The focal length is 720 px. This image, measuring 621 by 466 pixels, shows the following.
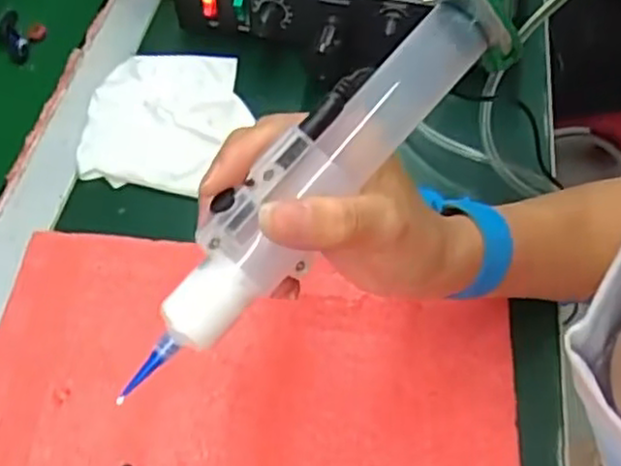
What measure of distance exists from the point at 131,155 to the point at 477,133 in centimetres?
21.3

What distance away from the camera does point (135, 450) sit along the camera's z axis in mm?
354

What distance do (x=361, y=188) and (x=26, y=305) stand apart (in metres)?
0.219

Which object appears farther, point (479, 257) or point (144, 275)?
point (144, 275)

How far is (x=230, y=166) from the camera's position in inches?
9.90

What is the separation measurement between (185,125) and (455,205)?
0.186 m

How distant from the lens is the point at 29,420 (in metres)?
0.362

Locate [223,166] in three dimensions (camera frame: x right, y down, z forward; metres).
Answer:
(-0.030, -0.023, 0.250)

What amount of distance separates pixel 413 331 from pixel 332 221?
155mm

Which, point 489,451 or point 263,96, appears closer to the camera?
point 489,451

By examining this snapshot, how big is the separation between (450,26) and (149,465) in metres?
0.240

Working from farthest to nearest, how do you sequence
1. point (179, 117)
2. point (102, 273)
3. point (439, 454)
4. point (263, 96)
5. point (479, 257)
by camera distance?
point (263, 96)
point (179, 117)
point (102, 273)
point (439, 454)
point (479, 257)

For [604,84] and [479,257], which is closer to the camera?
[479,257]

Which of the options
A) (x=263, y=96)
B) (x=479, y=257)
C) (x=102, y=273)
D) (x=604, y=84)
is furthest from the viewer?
(x=604, y=84)

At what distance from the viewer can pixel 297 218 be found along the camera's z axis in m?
0.243

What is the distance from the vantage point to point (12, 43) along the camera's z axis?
0.511 meters

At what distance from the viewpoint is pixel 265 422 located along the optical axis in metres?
0.360

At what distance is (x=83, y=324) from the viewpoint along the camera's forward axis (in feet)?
1.277

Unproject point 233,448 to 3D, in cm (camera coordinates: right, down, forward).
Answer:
(-3.6, 10.1, 35.5)

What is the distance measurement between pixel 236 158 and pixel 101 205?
0.223 metres

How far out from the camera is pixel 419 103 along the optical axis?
26.6 cm

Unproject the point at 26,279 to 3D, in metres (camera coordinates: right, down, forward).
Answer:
(-0.155, 0.025, 0.403)

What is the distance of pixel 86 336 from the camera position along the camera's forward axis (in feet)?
1.267
